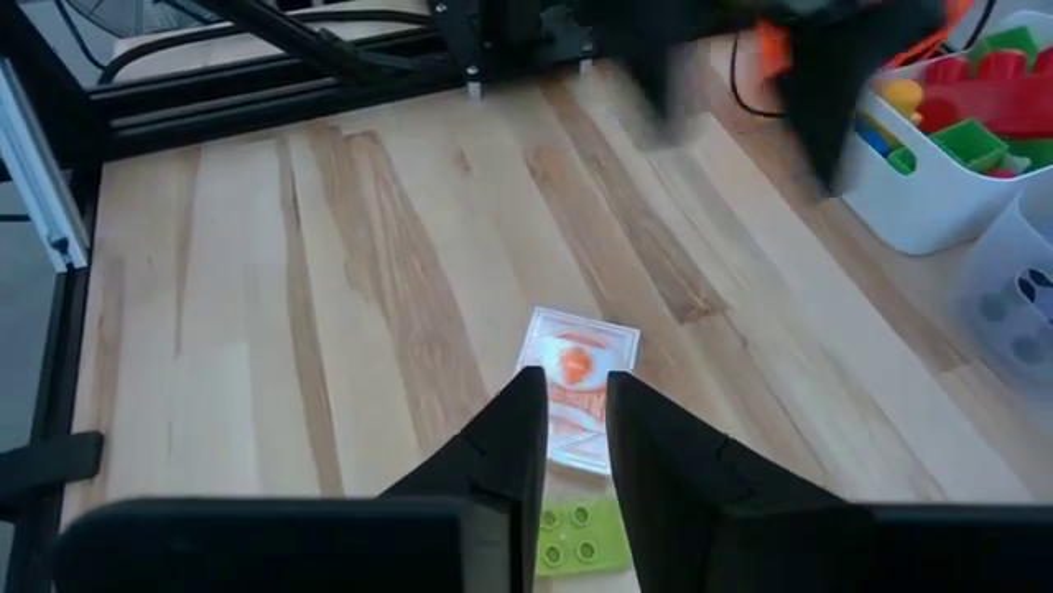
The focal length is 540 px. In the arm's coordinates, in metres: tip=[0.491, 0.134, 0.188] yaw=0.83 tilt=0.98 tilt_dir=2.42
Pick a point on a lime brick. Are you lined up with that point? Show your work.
Lime brick: pixel (579, 539)
Going straight down, the gripper lands at: (556, 553)
Gap right in the image ≈ 0.012 m
Gap up in the image ≈ 0.007 m
Image right, in the arm's axes = (cos(yaw), sin(yaw)) = (cos(0.83), sin(0.83)) = (0.675, 0.738)
Image up, in the arm's axes = (-sin(yaw), cos(yaw)) = (-0.738, 0.675)
Move = gap right * image right + gap up * image up = 0.012 * (0.675, 0.738) + 0.007 * (-0.738, 0.675) = (0.003, 0.014) m
Goal = tip + move = (0.491, 0.134) + (0.003, 0.014) = (0.494, 0.148) m
Length of the move = sqrt(0.003^2 + 0.014^2) = 0.014 m
Lined up (within 0.02 m)? 0.014 < 0.02, so yes
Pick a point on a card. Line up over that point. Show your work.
Card: pixel (575, 382)
Going straight down, the gripper lands at: (556, 553)
Gap right in the image ≈ 0.012 m
Gap up in the image ≈ 0.089 m
Image right, in the arm's axes = (cos(yaw), sin(yaw)) = (cos(0.83), sin(0.83)) = (0.675, 0.738)
Image up, in the arm's axes = (-sin(yaw), cos(yaw)) = (-0.738, 0.675)
Move = gap right * image right + gap up * image up = 0.012 * (0.675, 0.738) + 0.089 * (-0.738, 0.675) = (-0.058, 0.069) m
Goal = tip + move = (0.491, 0.134) + (-0.058, 0.069) = (0.433, 0.203) m
Length of the move = sqrt((-0.058)^2 + 0.069^2) = 0.090 m
Lined up before moving (within 0.02 m)? 0.090 >= 0.02, so no
